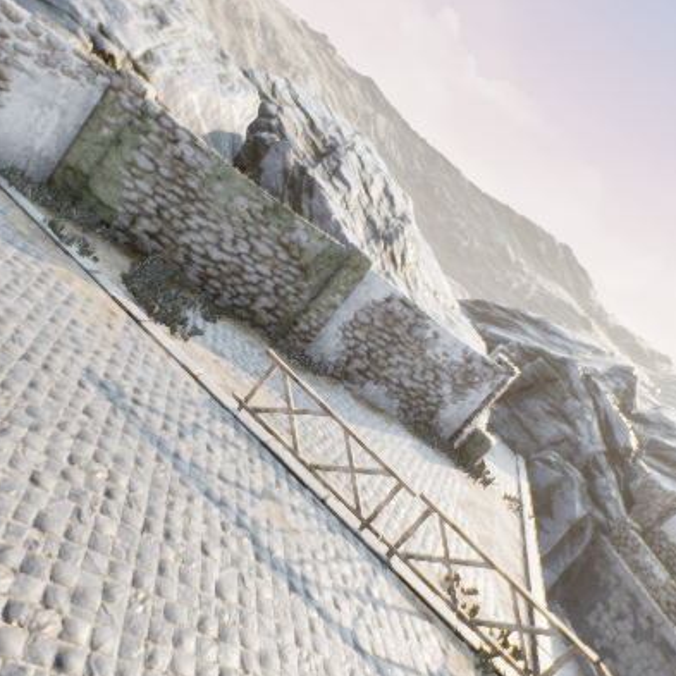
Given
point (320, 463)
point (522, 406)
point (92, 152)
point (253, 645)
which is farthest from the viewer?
point (522, 406)

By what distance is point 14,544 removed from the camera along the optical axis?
503cm

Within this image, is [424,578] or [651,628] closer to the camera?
[424,578]

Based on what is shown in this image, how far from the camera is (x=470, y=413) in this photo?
16.5m

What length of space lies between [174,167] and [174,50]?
155 inches

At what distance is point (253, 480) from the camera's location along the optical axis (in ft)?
27.6

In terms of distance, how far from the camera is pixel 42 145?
1163cm

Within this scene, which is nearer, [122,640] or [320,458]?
[122,640]

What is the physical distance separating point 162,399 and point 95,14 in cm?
936

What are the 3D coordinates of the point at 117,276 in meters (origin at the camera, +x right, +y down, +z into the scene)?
(-4.40, -1.26, 11.20)

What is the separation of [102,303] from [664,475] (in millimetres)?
29494

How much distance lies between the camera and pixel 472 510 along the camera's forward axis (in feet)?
45.6

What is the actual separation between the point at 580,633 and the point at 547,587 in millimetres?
1793

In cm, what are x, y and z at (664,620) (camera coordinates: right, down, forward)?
(1071, 920, 1782)

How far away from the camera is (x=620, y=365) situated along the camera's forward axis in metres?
31.5

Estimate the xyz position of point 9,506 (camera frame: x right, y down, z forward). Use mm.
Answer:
(-3057, 1568, 5304)

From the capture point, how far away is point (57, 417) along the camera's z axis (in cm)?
672

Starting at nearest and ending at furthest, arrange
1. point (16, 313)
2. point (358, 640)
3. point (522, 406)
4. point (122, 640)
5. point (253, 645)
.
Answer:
point (122, 640)
point (253, 645)
point (358, 640)
point (16, 313)
point (522, 406)

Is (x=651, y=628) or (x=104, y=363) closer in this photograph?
(x=104, y=363)

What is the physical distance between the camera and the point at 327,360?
14922 mm

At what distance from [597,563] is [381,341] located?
45.9ft

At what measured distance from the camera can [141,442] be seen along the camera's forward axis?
7.37 meters

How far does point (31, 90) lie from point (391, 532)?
11.0 metres
